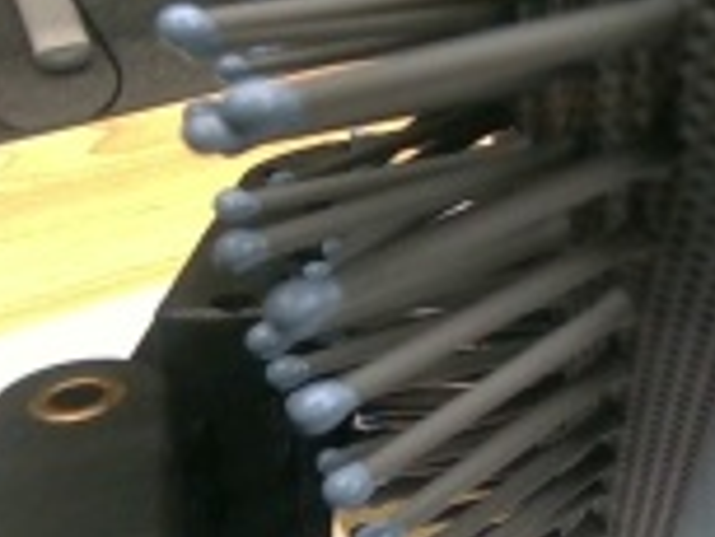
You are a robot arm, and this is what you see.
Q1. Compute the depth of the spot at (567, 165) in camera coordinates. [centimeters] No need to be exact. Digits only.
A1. 7

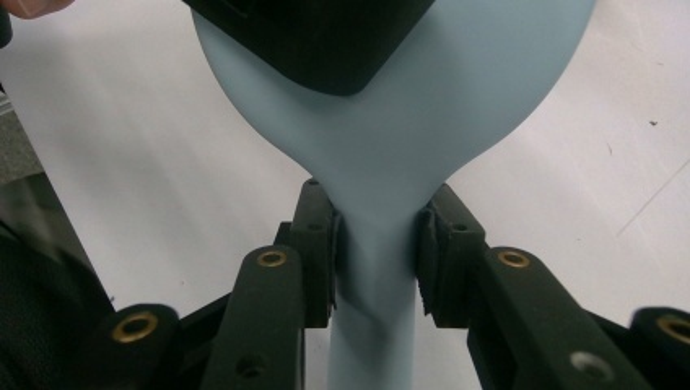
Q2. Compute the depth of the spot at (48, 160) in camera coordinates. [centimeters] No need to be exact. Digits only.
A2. 18

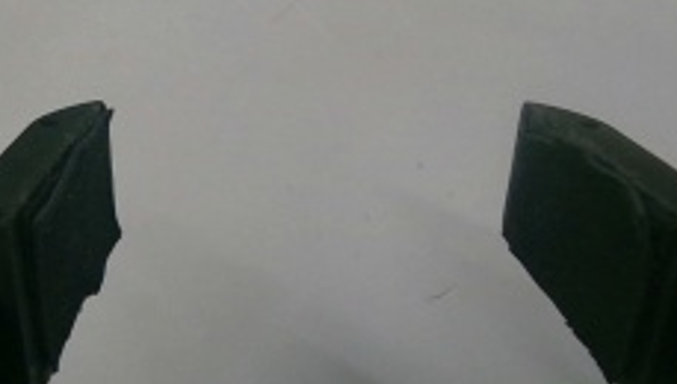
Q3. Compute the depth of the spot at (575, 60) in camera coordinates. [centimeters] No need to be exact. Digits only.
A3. 20

